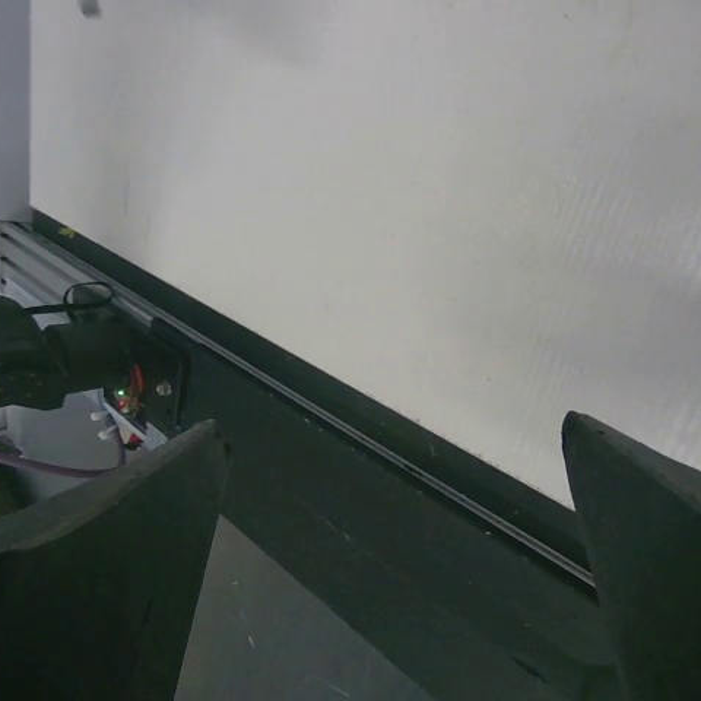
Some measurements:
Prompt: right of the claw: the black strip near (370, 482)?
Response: No.

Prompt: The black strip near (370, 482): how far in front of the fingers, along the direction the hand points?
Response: 91mm.

